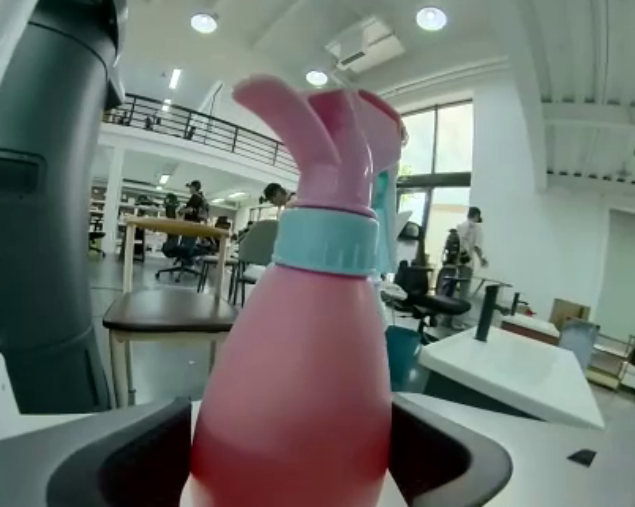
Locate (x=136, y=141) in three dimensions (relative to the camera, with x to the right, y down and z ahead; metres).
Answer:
(-3.599, -2.442, 3.950)

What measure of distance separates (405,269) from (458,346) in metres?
1.393

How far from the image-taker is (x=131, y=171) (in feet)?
15.301

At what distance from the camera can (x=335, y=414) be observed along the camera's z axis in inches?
2.65

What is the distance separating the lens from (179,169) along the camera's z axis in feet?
17.054

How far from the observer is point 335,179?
0.086 metres

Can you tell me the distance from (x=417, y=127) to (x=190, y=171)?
5.474 metres

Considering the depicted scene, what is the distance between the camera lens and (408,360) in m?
1.299

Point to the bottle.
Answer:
(294, 425)

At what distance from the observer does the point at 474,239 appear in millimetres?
3626

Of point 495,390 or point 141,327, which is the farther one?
point 141,327

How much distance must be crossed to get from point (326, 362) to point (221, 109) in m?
6.610

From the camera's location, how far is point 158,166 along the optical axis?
488.9 centimetres

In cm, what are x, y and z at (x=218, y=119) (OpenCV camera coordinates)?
(-221.2, -321.5, 503.2)

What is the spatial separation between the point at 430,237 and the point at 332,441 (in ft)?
17.703

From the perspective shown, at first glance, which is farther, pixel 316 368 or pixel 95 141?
pixel 95 141

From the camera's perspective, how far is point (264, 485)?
2.29 inches

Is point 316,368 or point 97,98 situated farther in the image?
point 97,98
